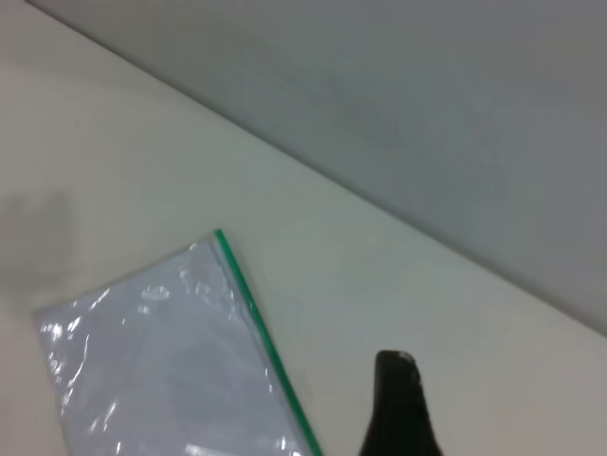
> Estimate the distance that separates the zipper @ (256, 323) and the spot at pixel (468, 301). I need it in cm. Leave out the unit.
25.3
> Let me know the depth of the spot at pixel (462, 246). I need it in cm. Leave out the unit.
70.5
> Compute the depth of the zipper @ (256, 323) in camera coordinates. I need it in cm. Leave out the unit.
67.0
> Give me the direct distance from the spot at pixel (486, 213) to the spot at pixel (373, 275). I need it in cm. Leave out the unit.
15.6
